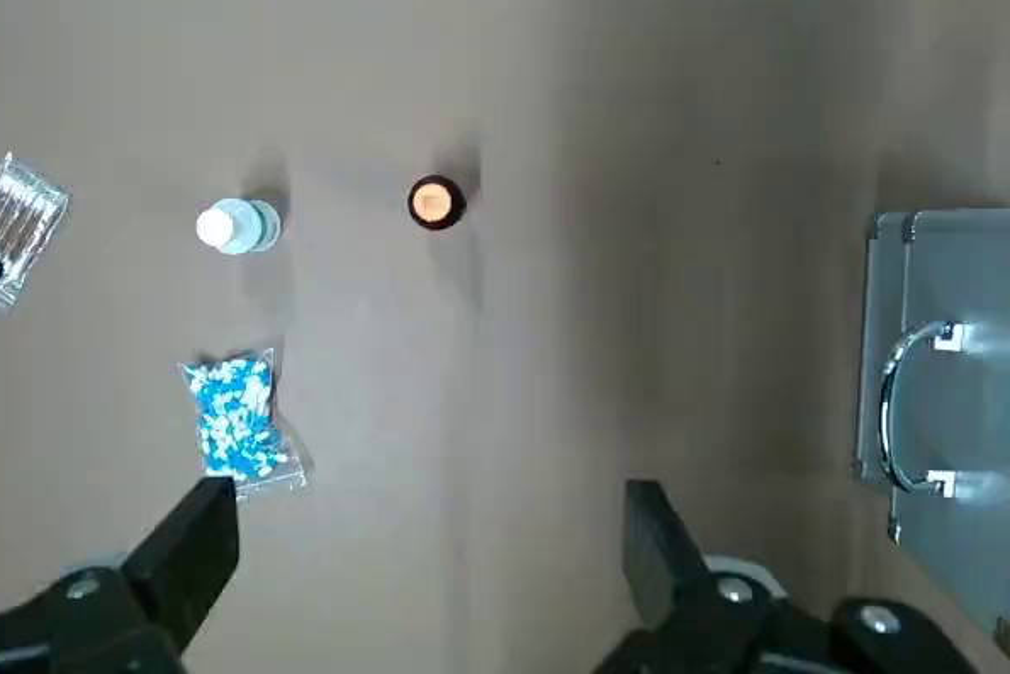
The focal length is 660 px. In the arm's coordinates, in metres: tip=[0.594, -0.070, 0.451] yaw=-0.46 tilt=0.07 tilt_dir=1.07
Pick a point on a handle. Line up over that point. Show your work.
Handle: pixel (944, 333)
Spot straight below the gripper: (467, 301)
Offset right in the image ~ 0.312 m
Offset up in the image ~ -0.003 m
Image right, in the arm's axes = (cos(yaw), sin(yaw)) = (cos(-0.46), sin(-0.46)) = (0.896, -0.444)
Image up, in the arm's axes = (-sin(yaw), cos(yaw)) = (0.444, 0.896)
Move = offset right * image right + offset up * image up = 0.312 * (0.896, -0.444) + (-0.003) * (0.444, 0.896) = (0.278, -0.141) m
Target = tip + move = (0.594, -0.070) + (0.278, -0.141) = (0.872, -0.211) m
Length of the move = sqrt(0.278**2 + (-0.141)**2) = 0.312 m
Lined up before the move (within 0.02 m)? 0.312 >= 0.02, so no
